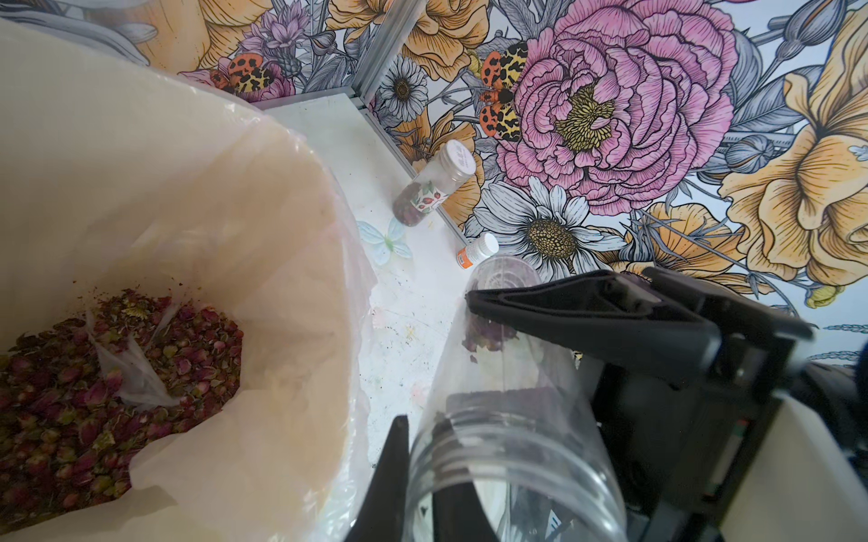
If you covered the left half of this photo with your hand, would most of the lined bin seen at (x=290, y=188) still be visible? no
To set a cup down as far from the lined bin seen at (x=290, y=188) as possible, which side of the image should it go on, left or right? right
